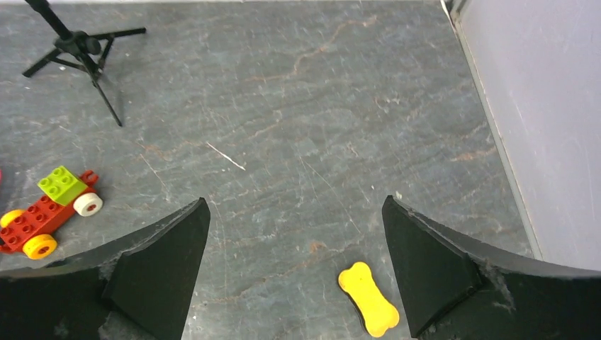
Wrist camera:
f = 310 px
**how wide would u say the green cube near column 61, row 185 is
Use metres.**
roughly 0.038 metres

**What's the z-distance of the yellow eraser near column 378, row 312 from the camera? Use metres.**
roughly 0.314 metres

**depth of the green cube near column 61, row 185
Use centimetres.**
roughly 33.8 centimetres

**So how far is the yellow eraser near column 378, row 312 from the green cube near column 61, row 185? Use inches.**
roughly 14.6 inches

